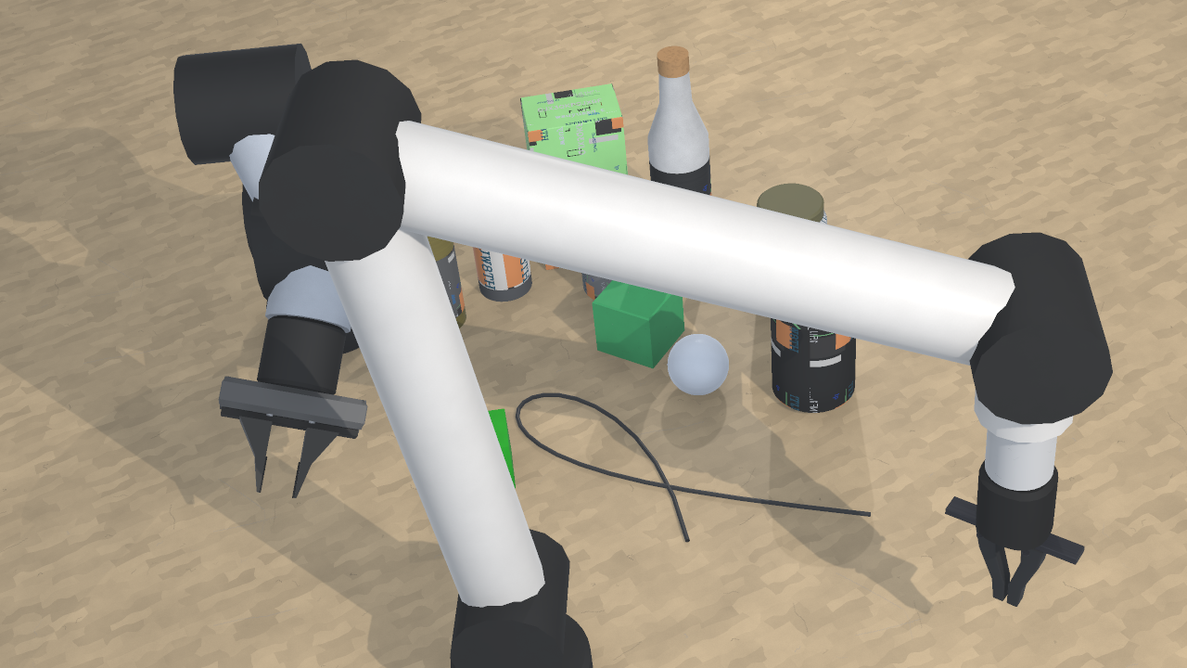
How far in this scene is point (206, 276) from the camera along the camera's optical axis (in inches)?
68.23

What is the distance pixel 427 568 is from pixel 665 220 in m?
0.531

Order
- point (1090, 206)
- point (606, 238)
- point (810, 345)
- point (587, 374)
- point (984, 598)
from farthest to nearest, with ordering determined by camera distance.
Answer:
1. point (1090, 206)
2. point (587, 374)
3. point (810, 345)
4. point (984, 598)
5. point (606, 238)

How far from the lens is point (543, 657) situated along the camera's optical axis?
119.7cm

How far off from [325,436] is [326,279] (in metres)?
0.127

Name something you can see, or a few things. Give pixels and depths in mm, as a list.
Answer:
- ball [697, 364]: 1488 mm

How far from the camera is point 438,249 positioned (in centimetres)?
156.1

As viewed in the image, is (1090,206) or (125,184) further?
(125,184)

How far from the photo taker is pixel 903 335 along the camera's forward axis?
1003mm

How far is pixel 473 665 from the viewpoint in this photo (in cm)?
120.6

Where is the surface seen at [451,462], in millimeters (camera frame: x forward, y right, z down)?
(1091, -95, 85)

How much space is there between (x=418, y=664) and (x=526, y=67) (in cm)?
90.8

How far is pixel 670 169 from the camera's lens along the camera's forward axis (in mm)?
1600

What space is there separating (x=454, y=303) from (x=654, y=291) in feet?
0.666

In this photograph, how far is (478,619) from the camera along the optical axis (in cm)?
117.8

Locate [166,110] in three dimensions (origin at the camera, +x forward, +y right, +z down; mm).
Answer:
(1997, -519, -271)

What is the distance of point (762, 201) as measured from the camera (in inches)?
60.68

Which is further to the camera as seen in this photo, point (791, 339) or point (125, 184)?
point (125, 184)
